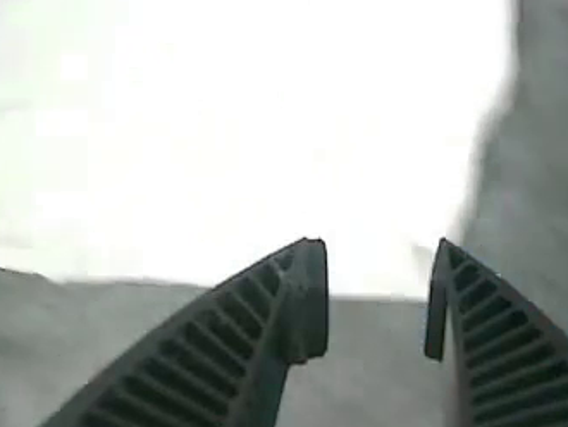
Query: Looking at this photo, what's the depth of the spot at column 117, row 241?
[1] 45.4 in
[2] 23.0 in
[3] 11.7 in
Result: 3
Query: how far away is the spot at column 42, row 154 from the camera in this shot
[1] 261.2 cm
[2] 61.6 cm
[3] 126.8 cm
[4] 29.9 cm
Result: 4
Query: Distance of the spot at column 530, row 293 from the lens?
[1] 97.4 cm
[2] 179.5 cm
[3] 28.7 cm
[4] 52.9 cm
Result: 3
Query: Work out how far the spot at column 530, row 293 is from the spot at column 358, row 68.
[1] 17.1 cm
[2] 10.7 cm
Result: 2
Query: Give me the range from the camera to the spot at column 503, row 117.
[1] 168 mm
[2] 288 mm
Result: 2
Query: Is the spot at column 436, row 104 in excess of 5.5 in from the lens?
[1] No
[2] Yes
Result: 2
